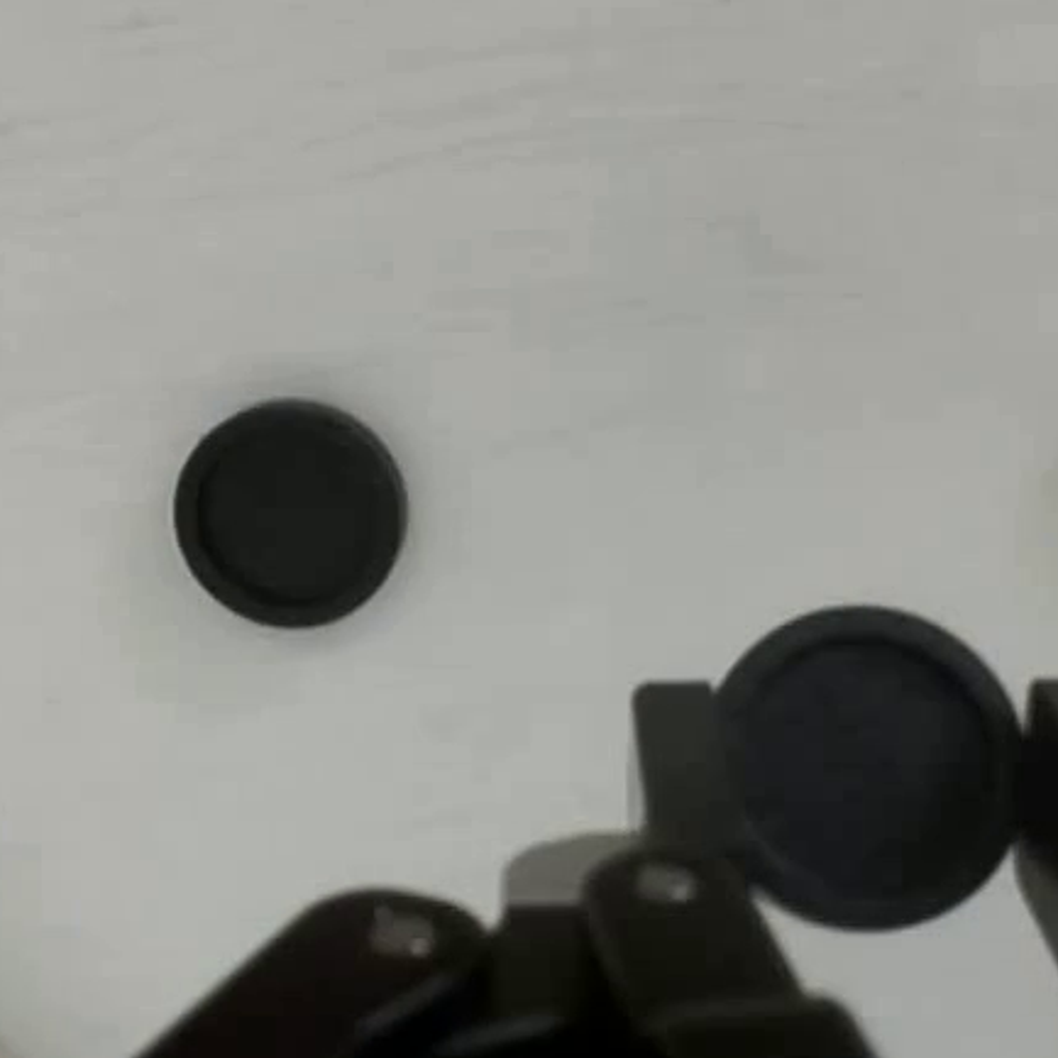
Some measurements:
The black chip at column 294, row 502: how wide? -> Close to 31 mm.
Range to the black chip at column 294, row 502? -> 243 mm from the camera.
